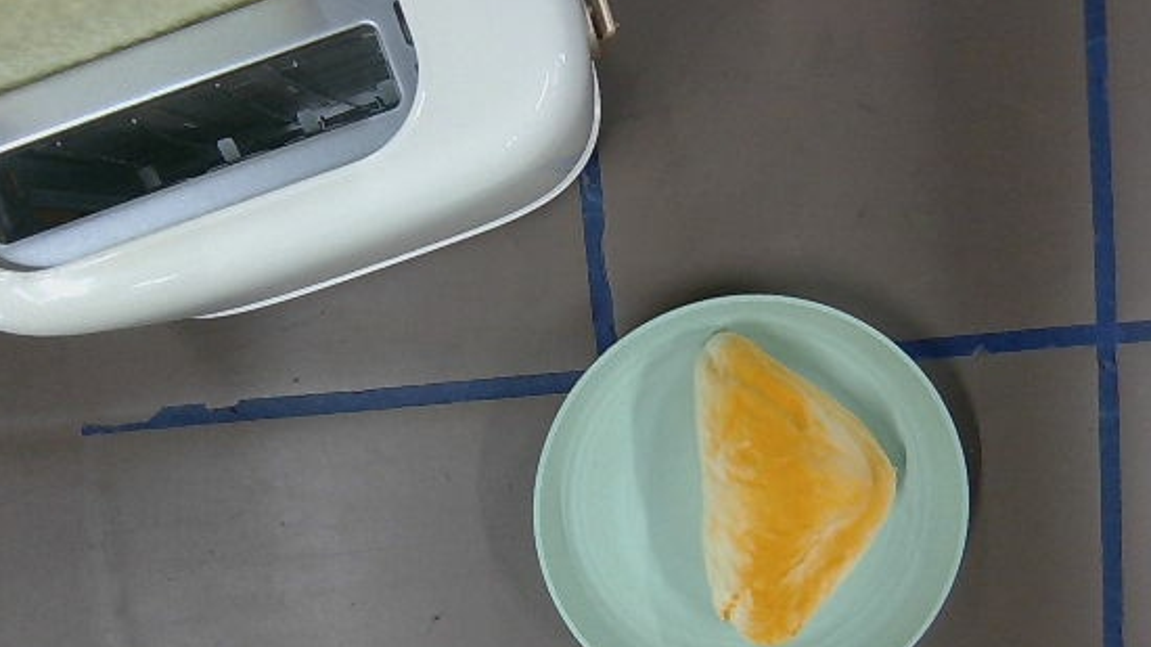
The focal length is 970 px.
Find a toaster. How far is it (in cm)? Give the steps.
Location: (407, 78)
Opposite edges: (7, 92), (597, 92)
Size in the image = 597 - 7 = 590 px
True size ≈ 17.6 cm
Depth = focal length · true size / size in the image = 970 · 17.6 / 590 = 28.9 cm
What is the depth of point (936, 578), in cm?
45.2
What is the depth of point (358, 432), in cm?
45.7
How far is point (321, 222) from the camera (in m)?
0.291
